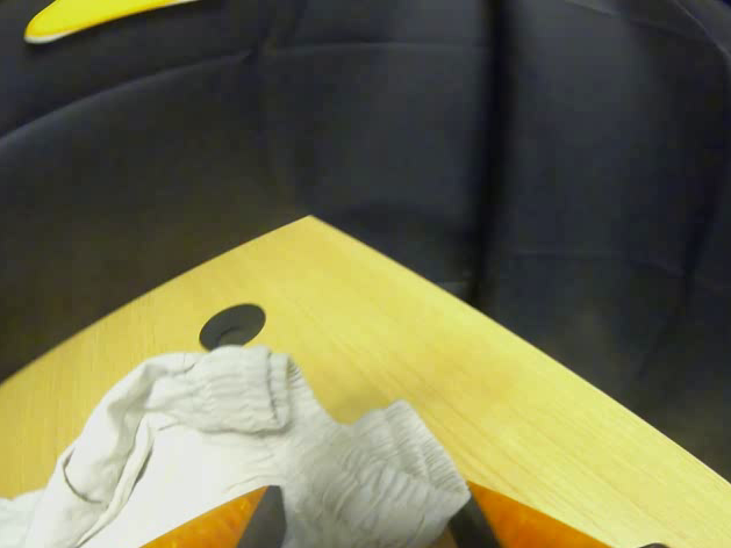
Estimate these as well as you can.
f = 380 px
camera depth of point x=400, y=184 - 427 mm
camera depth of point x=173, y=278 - 375 mm
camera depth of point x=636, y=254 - 379 mm
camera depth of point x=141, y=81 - 224 mm
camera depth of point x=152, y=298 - 354 mm
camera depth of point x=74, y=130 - 211 mm
